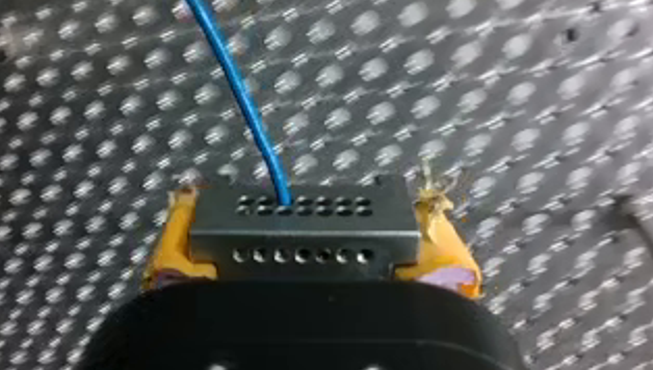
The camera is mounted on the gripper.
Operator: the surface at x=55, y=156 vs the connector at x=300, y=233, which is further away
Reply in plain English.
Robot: Ranking the surface at x=55, y=156 and the connector at x=300, y=233 by depth, the farther comes out as the surface at x=55, y=156.
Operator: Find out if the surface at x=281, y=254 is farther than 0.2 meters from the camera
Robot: Nope.
